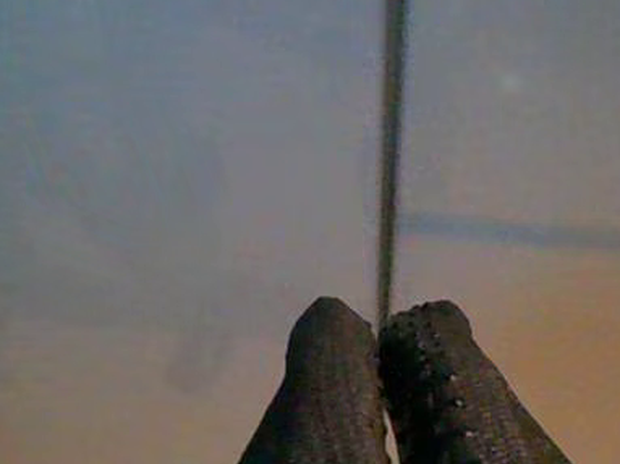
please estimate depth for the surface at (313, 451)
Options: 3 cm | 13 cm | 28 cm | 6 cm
6 cm
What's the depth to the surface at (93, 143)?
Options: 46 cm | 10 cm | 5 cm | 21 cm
21 cm
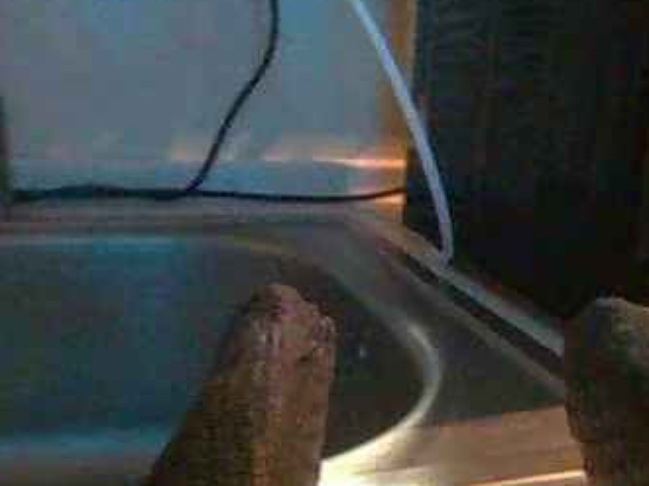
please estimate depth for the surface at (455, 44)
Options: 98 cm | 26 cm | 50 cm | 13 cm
50 cm
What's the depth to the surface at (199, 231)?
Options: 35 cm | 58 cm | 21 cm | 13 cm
58 cm
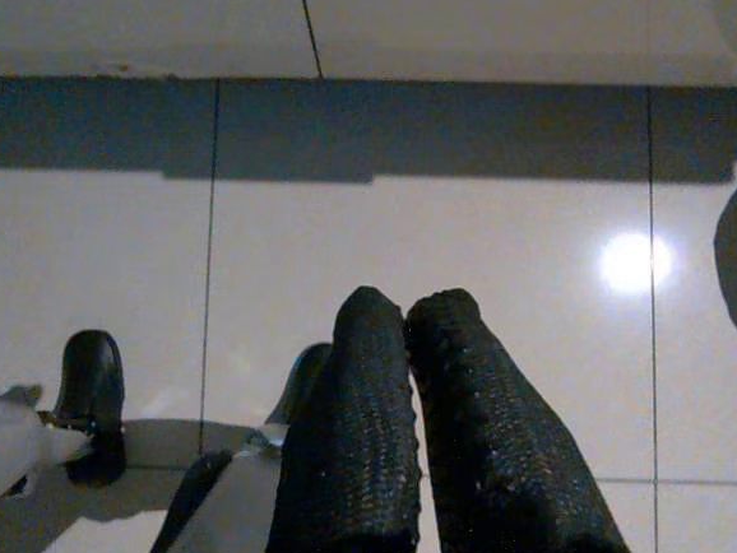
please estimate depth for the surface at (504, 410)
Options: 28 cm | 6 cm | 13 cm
6 cm
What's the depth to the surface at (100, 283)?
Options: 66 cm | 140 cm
66 cm
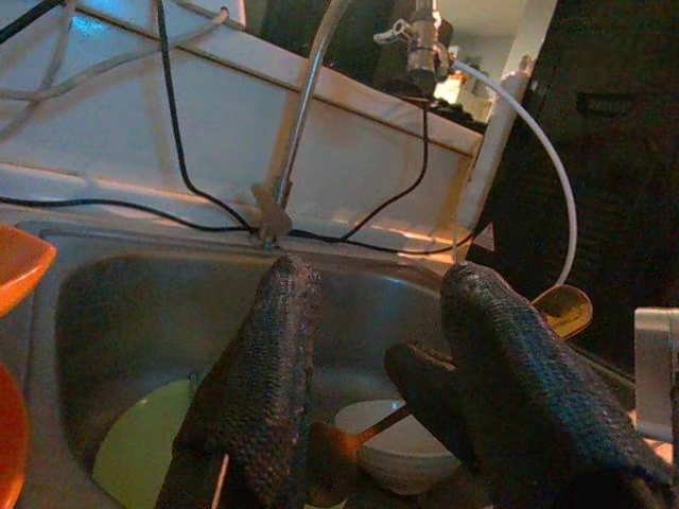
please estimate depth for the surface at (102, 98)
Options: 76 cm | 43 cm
43 cm
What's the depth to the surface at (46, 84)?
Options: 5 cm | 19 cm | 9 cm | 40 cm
40 cm
